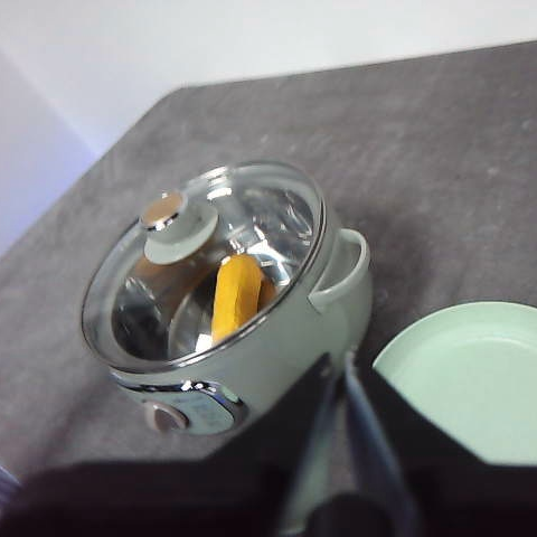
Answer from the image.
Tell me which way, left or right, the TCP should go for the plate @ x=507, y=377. right
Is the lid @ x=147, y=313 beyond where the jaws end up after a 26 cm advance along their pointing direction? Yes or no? yes
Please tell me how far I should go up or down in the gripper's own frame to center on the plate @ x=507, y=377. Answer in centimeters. down by 15.6 cm
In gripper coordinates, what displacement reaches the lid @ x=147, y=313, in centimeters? left by 18.5 cm, then down by 14.4 cm, then forward by 32.9 cm
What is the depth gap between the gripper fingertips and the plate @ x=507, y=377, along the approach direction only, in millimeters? 240 mm
